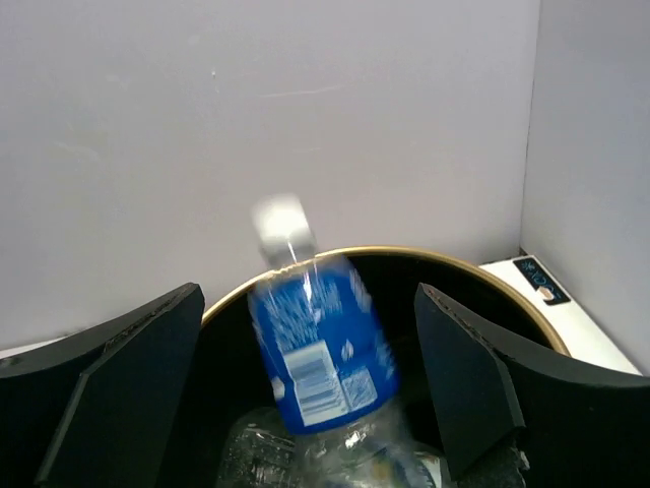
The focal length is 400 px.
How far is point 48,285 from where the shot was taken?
0.629 meters

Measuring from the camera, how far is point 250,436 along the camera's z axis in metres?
0.294

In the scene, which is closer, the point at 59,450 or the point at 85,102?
the point at 59,450

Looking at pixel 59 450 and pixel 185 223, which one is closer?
pixel 59 450

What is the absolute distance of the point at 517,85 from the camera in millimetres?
538

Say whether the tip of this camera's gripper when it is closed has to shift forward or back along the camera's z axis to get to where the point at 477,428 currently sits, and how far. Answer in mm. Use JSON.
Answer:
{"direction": "back", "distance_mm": 57}

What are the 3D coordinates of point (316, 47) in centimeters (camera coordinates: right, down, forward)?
(-1.1, -24.9, 48.5)

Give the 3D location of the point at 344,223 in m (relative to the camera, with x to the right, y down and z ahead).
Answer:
(0.031, -0.042, 0.627)

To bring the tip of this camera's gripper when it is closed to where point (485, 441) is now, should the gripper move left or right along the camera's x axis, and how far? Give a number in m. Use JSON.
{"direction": "right", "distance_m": 0.042}

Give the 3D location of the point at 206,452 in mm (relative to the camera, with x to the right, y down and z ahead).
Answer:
(-82, 141, 274)

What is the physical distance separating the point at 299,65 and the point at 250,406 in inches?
15.69

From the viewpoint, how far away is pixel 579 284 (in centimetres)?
53.7

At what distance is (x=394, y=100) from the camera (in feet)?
1.740

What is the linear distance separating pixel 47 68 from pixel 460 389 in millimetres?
572

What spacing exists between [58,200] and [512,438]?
641 mm

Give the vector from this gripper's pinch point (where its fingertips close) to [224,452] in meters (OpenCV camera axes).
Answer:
(-0.067, 0.132, 0.141)

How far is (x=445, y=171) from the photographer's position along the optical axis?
0.596m

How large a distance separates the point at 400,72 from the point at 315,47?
4.52 inches

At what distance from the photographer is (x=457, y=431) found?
105 mm

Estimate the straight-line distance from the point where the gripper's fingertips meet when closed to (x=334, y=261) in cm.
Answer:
7.0

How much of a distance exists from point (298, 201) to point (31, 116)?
0.356 m

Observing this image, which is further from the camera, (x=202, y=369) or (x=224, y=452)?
(x=224, y=452)

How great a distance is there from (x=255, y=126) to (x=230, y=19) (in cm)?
12.6

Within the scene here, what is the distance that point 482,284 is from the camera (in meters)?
0.242

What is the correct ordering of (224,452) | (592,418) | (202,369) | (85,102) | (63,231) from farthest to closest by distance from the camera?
(63,231) → (85,102) → (224,452) → (202,369) → (592,418)

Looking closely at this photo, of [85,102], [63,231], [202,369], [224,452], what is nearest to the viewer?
[202,369]

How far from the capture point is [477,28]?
493 millimetres
